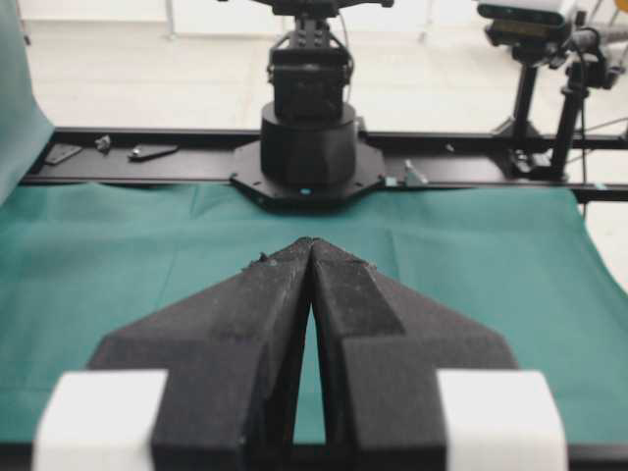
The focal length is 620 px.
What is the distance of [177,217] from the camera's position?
2.059ft

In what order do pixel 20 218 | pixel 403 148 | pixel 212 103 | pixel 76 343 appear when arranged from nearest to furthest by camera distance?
pixel 76 343, pixel 20 218, pixel 403 148, pixel 212 103

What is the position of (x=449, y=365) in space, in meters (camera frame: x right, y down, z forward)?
(0.014, 0.012, 0.058)

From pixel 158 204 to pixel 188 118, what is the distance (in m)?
1.984

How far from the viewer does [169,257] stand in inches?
22.43

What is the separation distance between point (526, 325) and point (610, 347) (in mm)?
69

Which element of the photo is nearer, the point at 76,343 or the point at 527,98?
the point at 76,343

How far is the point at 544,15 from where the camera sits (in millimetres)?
644

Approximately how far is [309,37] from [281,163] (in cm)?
13.1

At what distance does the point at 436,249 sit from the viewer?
60.2cm

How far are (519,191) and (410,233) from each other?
0.157 m

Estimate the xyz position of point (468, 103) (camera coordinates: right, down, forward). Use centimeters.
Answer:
(76.0, -58.7, 286.2)

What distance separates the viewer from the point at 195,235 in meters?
0.603

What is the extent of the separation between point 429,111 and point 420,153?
207.0cm

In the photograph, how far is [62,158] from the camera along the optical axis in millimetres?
718

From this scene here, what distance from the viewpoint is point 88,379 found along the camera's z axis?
0.183 feet

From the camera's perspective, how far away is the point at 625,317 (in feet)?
1.789

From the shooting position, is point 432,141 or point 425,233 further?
point 432,141

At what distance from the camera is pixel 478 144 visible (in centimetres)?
81.8

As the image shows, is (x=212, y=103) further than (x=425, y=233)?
Yes

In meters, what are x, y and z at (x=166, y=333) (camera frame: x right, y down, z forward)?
(-0.014, 0.010, 0.062)

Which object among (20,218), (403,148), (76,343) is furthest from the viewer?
(403,148)

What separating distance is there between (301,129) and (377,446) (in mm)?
598
